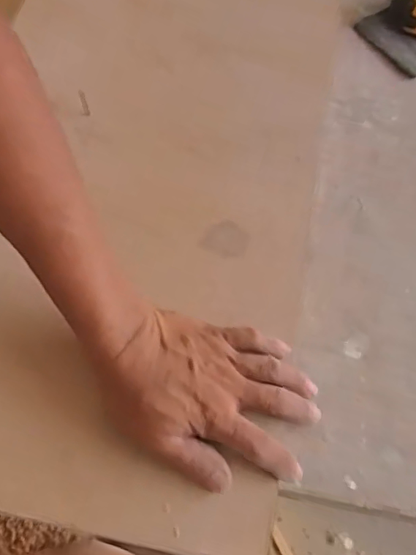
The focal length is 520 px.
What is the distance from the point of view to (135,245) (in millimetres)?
473

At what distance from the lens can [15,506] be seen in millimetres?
382

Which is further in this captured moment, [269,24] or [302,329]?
[269,24]

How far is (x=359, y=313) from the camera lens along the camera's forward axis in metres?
0.501

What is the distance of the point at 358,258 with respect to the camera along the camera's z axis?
20.64 inches

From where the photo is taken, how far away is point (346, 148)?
1.868ft

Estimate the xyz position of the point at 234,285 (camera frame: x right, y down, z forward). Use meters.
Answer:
(0.023, 0.005, 0.473)

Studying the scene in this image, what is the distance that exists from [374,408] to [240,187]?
234 millimetres

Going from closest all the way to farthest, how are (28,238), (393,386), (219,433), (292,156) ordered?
(28,238)
(219,433)
(393,386)
(292,156)

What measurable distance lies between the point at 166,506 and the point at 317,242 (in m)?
0.277

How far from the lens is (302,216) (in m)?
0.518

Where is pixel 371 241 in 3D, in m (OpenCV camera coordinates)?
(0.165, -0.039, 0.533)

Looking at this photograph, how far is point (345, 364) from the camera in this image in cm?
47.7

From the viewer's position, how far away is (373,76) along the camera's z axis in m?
0.609

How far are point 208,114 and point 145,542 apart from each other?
1.300 ft

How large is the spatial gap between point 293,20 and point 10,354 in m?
0.505

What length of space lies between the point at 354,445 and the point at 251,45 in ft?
1.451

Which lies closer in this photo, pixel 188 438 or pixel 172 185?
pixel 188 438

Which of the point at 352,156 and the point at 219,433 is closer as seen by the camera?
the point at 219,433

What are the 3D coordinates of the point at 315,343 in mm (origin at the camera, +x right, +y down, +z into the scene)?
(97, 57, 480)

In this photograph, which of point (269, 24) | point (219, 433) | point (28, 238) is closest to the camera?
point (28, 238)

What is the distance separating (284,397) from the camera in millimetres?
419

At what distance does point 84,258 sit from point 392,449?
1.002 feet
